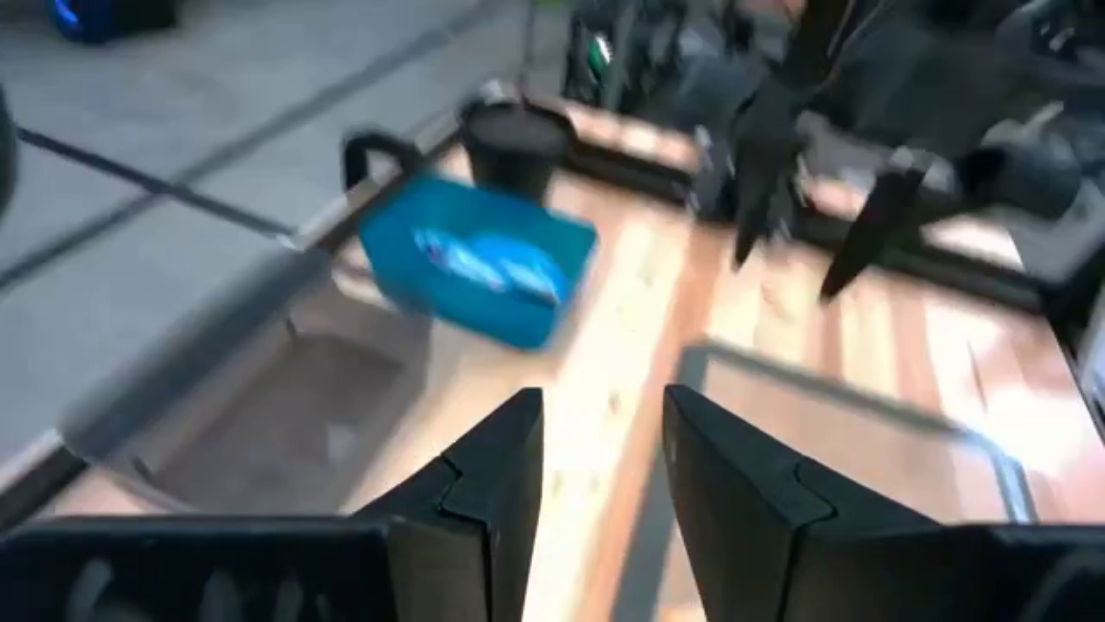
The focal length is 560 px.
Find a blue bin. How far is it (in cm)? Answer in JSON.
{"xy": [442, 216], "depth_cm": 55.6}
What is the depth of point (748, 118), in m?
0.27
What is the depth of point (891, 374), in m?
0.53
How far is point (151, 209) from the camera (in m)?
1.81
